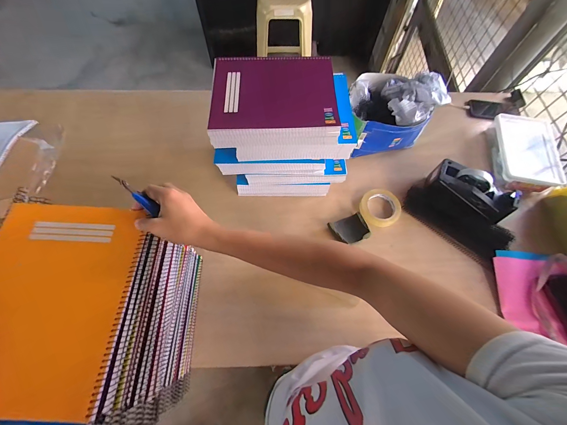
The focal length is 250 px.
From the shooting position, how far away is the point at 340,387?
0.856 feet

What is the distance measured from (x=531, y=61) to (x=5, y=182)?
1.600 meters

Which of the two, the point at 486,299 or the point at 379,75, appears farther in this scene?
the point at 379,75

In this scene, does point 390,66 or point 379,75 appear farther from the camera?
point 390,66

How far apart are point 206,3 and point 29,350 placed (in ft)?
8.234

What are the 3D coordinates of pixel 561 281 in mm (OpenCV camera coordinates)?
(727, 180, 664)

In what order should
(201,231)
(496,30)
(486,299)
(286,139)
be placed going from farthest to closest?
(496,30) → (486,299) → (286,139) → (201,231)

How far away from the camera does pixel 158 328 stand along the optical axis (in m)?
0.396

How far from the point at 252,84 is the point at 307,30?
164.7 cm

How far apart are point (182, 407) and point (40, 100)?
1.520 metres

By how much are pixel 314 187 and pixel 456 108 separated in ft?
2.021

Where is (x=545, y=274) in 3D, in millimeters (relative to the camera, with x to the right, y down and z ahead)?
(684, 162, 664)

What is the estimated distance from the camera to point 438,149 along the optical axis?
34.66 inches

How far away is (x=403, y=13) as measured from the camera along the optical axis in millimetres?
1767

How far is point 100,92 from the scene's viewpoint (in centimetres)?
87.5

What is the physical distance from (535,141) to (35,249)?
120.7cm

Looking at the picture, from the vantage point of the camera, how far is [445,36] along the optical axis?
1288 mm

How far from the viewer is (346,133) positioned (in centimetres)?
53.3

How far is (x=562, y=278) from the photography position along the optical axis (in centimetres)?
66.5

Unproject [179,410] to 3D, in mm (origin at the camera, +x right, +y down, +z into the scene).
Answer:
(-546, 1033, 1328)

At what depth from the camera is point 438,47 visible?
138.1 cm

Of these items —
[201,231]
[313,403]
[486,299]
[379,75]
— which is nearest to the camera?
[313,403]

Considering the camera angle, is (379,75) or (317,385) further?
(379,75)
